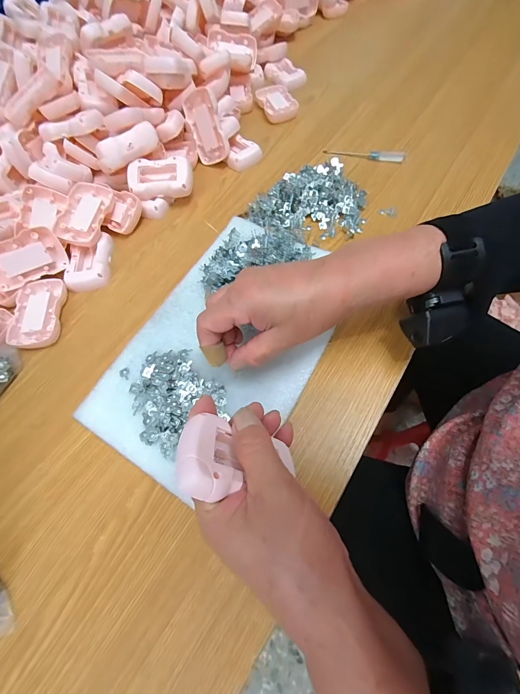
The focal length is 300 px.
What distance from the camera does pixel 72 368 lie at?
33.8cm

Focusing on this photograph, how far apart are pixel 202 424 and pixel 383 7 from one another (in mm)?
1076

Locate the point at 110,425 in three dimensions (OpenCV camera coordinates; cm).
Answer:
(-14.4, 7.6, 29.3)

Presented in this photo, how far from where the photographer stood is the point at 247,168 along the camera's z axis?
18.54 inches

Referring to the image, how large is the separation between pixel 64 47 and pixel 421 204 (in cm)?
57.9

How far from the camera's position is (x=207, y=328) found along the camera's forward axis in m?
0.242

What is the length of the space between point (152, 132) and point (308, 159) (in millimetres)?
239

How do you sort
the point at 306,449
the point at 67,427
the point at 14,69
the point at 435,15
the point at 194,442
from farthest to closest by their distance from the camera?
the point at 435,15, the point at 14,69, the point at 67,427, the point at 306,449, the point at 194,442

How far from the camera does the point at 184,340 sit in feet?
1.082

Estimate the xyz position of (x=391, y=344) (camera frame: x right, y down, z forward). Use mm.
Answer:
(137, -3, 316)

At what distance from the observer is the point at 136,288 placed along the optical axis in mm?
385

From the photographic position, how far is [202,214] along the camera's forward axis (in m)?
0.434

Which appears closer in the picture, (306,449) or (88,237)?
(306,449)

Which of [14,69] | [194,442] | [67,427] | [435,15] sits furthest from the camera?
[435,15]

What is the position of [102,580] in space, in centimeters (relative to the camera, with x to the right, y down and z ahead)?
(-12.8, 19.0, 24.8)

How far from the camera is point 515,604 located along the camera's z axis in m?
0.197

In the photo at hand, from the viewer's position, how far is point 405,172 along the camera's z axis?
45.1 cm

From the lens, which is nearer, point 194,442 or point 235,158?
point 194,442

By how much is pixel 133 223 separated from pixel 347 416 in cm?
37.5

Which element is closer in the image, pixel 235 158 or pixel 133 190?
pixel 133 190

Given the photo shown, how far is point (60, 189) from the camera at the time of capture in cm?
42.9

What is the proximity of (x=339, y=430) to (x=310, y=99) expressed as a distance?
1.860ft

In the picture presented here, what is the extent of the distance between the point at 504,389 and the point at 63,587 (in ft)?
1.431
